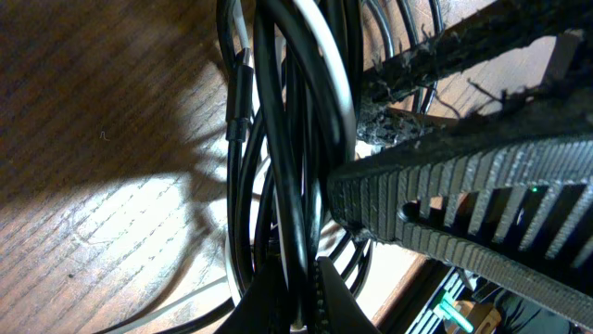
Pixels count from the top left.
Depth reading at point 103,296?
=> 12 centimeters.
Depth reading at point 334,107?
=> 7 centimeters.
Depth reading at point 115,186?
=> 11 centimeters.
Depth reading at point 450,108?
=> 21 centimeters.
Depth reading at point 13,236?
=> 9 centimeters.
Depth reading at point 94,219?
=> 11 centimeters.
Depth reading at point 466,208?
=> 7 centimeters.
